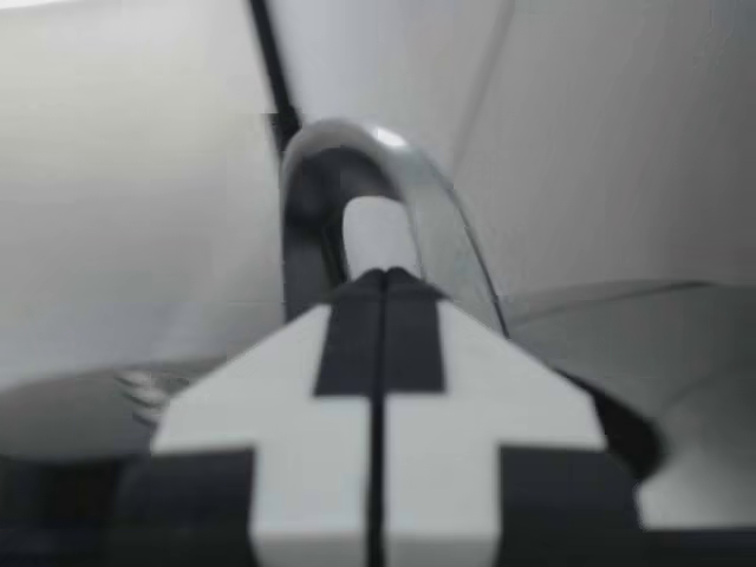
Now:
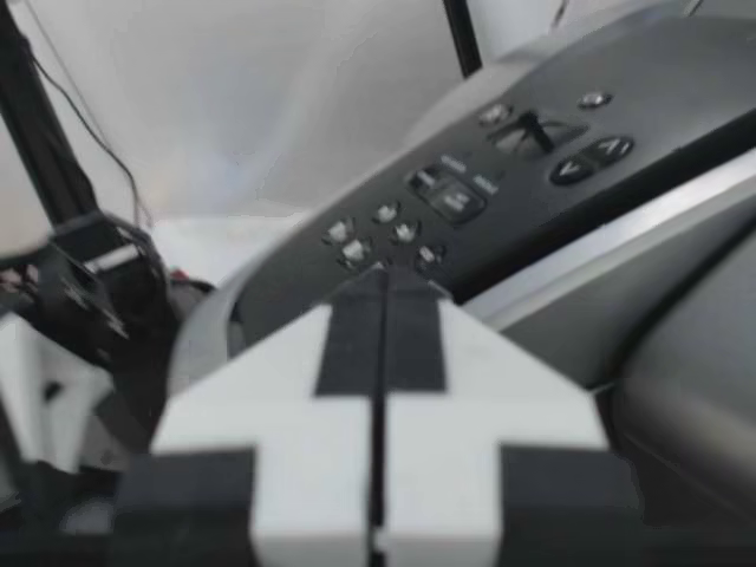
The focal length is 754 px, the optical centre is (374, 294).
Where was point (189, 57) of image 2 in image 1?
[50, 301]
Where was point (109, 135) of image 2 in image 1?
out of view
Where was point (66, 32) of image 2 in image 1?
out of view
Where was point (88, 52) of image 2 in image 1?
out of view
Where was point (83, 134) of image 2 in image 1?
out of view
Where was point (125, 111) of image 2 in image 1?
out of view
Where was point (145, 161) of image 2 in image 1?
out of view
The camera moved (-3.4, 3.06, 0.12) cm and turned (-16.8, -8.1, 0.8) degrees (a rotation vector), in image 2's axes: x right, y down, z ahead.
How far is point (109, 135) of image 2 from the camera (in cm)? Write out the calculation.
Match in image 1: out of view, so can't triangulate
Depth by eye ≈ 95.4 cm
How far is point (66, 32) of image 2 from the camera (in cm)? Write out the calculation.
Match in image 1: out of view, so can't triangulate
Depth by eye ≈ 86.9 cm
